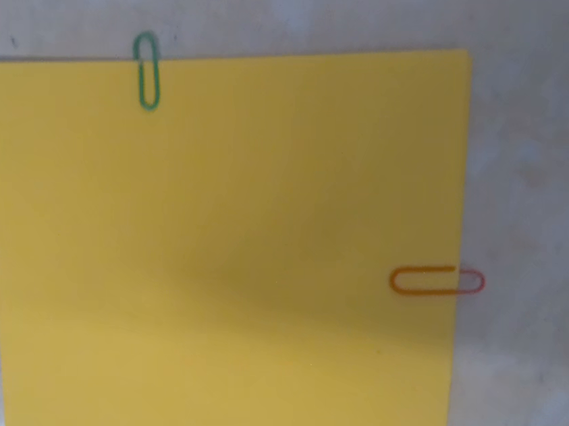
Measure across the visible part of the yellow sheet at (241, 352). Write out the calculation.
Actual size ≈ 14.7 cm
Edges: (2, 358), (451, 347)
Size in pixels = √((451 - 2)² + (358 - 347)²) = 449 px
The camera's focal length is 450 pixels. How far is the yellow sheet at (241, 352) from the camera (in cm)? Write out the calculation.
Depth = focal length · actual size / size in pixels = 450 · 14.7 / 449 = 14.7 cm
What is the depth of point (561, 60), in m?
0.131
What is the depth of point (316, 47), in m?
0.134
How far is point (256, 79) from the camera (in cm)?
13.6
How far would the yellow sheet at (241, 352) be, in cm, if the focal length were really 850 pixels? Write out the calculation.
Depth = focal length · actual size / size in pixels = 850 · 14.7 / 449 = 27.8 cm
